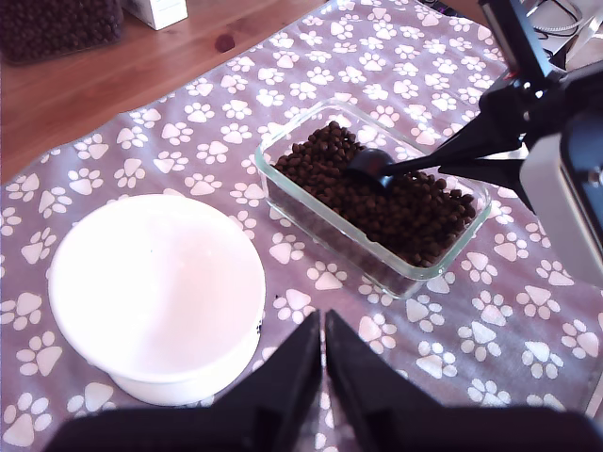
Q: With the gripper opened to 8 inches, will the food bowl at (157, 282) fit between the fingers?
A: Yes.
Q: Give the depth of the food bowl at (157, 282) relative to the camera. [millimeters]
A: 305
